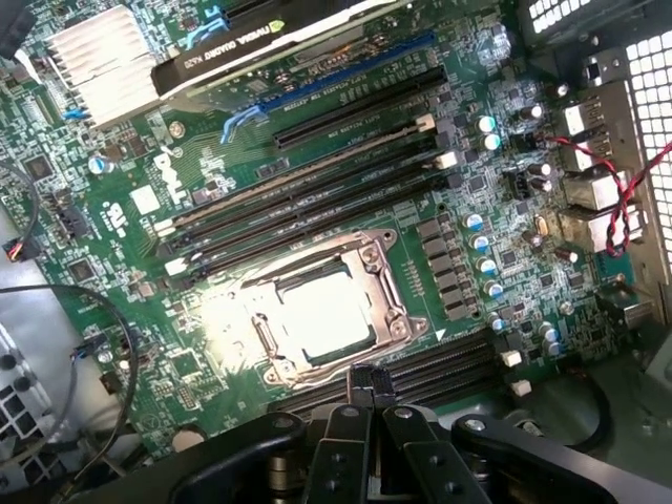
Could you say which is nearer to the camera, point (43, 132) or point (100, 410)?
point (43, 132)

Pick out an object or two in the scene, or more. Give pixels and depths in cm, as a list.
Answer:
- finned heatsink (100, 63): 19.5 cm
- cpu (326, 313): 22.9 cm
- green motherboard (137, 200): 22.2 cm

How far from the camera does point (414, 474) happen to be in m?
0.077

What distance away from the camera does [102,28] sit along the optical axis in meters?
0.191

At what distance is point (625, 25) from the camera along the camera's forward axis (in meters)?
0.161

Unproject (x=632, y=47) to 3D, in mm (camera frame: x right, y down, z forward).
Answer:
(120, -84, 165)

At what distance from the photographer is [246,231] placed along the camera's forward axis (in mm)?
222

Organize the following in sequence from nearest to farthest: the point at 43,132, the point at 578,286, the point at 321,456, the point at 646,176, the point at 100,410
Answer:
the point at 321,456, the point at 646,176, the point at 43,132, the point at 578,286, the point at 100,410

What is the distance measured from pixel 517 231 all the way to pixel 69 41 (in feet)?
0.795

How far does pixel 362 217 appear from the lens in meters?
0.224

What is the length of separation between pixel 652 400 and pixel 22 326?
1.163 ft

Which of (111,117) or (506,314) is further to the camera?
(506,314)

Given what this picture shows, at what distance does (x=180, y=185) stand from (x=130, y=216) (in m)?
0.033

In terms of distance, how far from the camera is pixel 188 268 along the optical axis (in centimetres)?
22.6

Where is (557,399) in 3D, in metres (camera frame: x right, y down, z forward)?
(0.127, 0.082, 0.235)

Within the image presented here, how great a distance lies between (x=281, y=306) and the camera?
0.752 ft

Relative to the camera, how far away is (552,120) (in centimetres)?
20.7

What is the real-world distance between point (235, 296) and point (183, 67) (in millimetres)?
129
